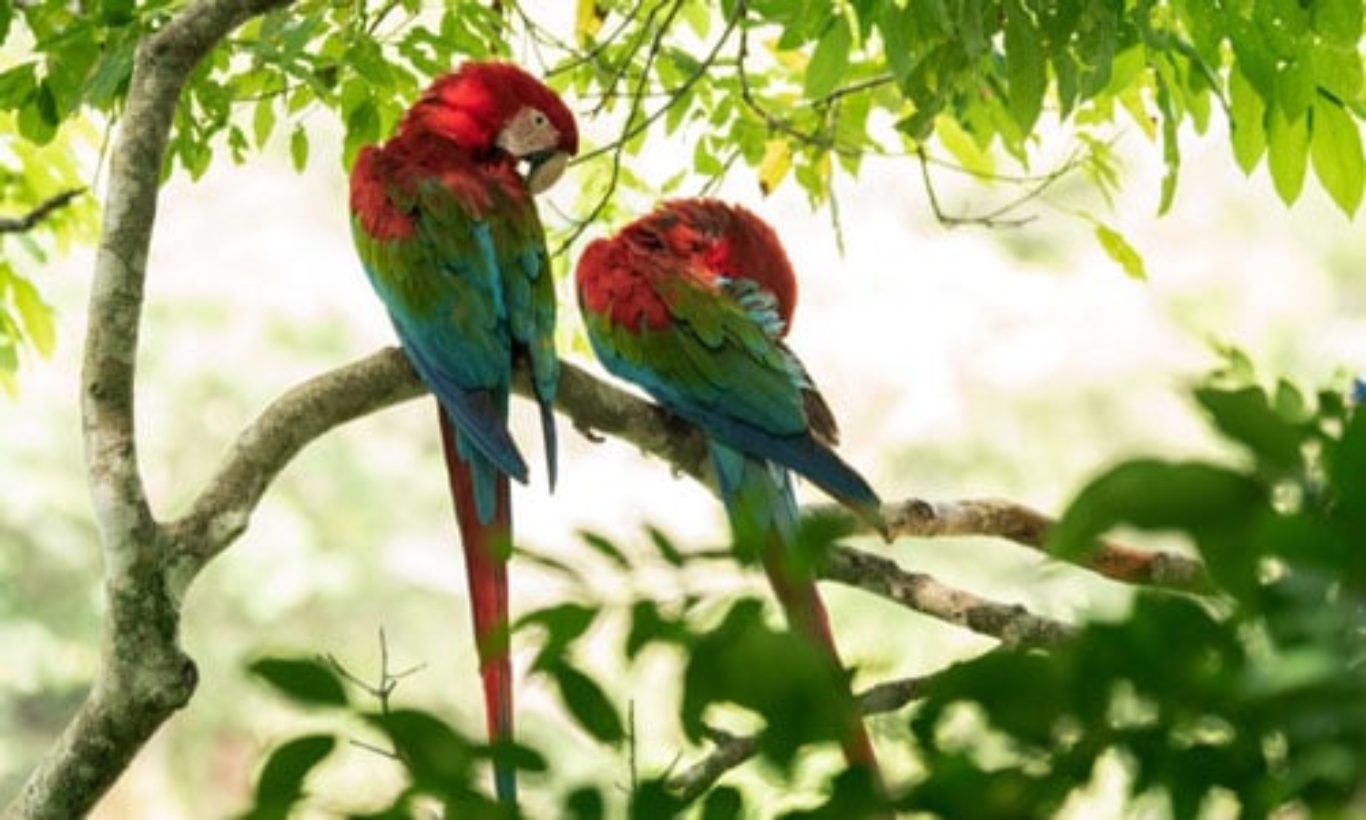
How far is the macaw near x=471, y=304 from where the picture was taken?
Around 399.1 centimetres
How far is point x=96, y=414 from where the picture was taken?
Around 344.1 centimetres
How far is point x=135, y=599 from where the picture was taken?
Around 336.3 centimetres
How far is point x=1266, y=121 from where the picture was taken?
Around 377.5 centimetres
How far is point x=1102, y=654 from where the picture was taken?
Around 201.7 centimetres
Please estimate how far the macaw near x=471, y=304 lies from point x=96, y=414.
Around 65.0 centimetres
